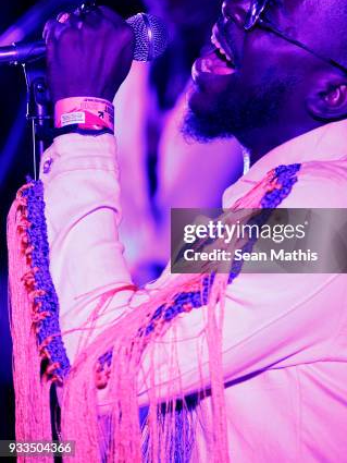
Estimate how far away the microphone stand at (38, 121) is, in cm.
301.3
